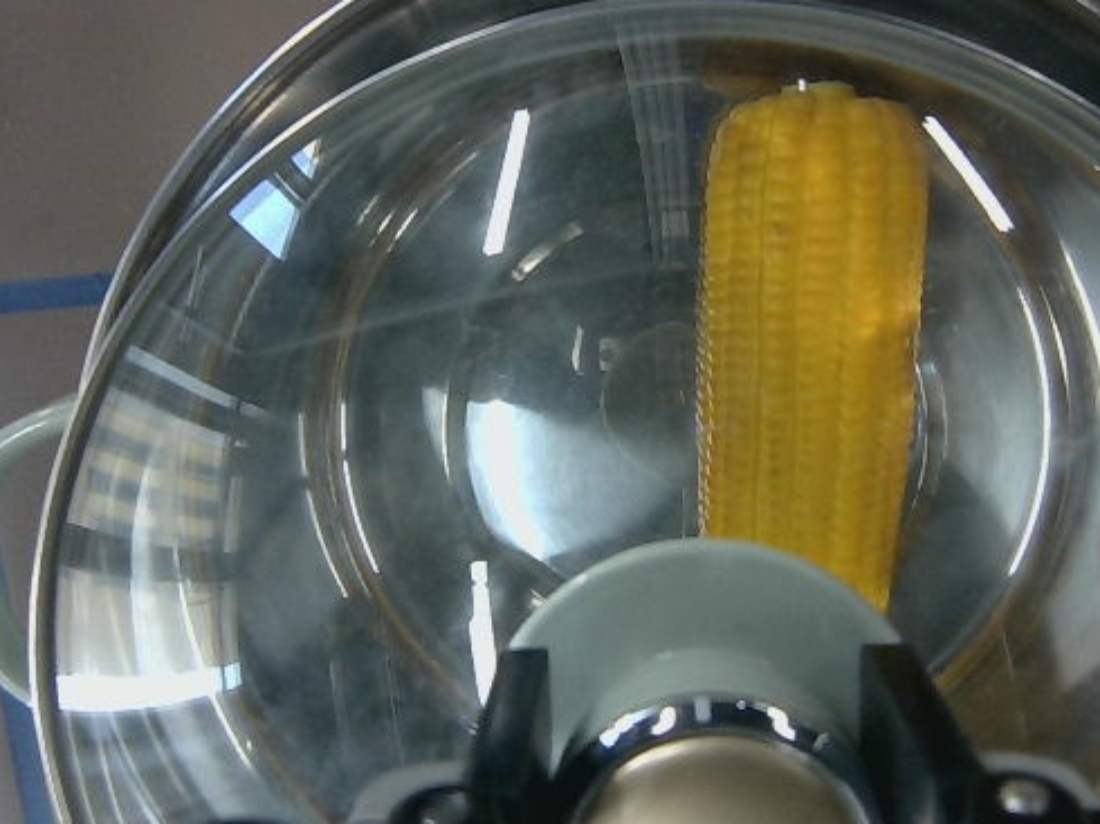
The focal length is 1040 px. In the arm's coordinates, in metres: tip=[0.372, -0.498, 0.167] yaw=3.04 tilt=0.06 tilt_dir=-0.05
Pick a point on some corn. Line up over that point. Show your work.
Corn: at (816, 194)
Spot straight below the gripper: (703, 702)
Gap right in the picture ≈ 0.024 m
Gap up in the picture ≈ 0.079 m
Picture right, in the arm's axes = (cos(yaw), sin(yaw)) = (cos(3.04), sin(3.04)) = (-0.995, 0.101)
Picture up, in the arm's axes = (-sin(yaw), cos(yaw)) = (-0.101, -0.995)
Move = gap right · picture right + gap up · picture up = 0.024 · (-0.995, 0.101) + 0.079 · (-0.101, -0.995) = (-0.032, -0.076) m
Goal = tip + move = (0.372, -0.498) + (-0.032, -0.076) = (0.340, -0.574) m
Distance to move = √((-0.032)² + (-0.076)²) = 0.082 m
Lined up before the move (within 0.02 m)? 0.082 ≥ 0.02, so no
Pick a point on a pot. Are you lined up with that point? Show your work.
Pot: at (387, 396)
Spot straight below the gripper: (703, 702)
Gap right in the picture ≈ -0.079 m
Gap up in the picture ≈ 0.030 m
Picture right, in the arm's axes = (cos(yaw), sin(yaw)) = (cos(3.04), sin(3.04)) = (-0.995, 0.101)
Picture up, in the arm's axes = (-sin(yaw), cos(yaw)) = (-0.101, -0.995)
Move = gap right · picture right + gap up · picture up = -0.079 · (-0.995, 0.101) + 0.030 · (-0.101, -0.995) = (0.076, -0.038) m
Goal = tip + move = (0.372, -0.498) + (0.076, -0.038) = (0.448, -0.536) m
Distance to move = √(0.076² + (-0.038)²) = 0.085 m
Lined up (within 0.02 m)? 0.085 ≥ 0.02, so no
